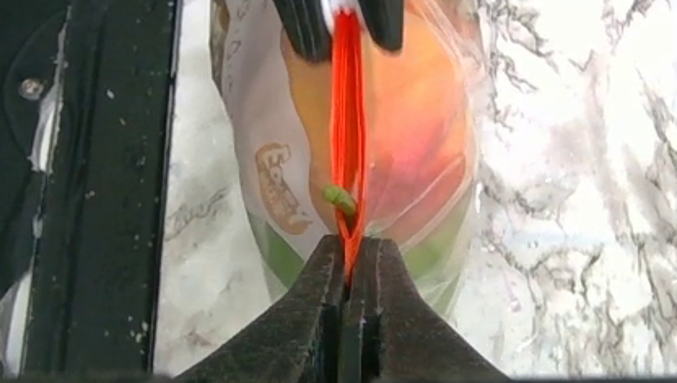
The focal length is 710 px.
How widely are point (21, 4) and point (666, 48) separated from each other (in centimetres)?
40.0

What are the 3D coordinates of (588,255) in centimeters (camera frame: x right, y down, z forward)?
(14.4, 3.6, 39.8)

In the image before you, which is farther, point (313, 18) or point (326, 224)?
point (326, 224)

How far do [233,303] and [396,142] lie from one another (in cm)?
24.5

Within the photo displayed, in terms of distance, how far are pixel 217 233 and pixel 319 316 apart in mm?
301

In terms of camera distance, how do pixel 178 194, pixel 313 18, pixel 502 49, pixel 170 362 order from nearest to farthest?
pixel 313 18
pixel 170 362
pixel 178 194
pixel 502 49

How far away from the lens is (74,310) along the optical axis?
0.380 meters

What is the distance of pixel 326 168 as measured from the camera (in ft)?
0.514

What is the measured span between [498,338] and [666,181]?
143 millimetres

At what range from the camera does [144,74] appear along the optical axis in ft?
1.374

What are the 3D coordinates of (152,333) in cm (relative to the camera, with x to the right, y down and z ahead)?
(-9.6, 7.3, 37.9)

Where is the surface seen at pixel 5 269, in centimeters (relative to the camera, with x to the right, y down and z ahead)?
(-17.2, 4.0, 38.1)

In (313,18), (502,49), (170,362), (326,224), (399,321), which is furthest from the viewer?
(502,49)

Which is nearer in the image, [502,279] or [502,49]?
[502,279]

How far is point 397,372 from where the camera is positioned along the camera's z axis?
7.9 centimetres

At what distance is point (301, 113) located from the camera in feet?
0.531

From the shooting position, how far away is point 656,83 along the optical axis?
43.2cm

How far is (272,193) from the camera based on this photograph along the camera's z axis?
176 mm

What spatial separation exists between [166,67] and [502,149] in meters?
0.204

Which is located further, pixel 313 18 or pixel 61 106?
pixel 61 106

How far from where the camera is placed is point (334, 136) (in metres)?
0.150

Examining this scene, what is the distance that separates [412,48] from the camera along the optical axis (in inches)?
6.42

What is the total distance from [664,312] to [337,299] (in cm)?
34.0
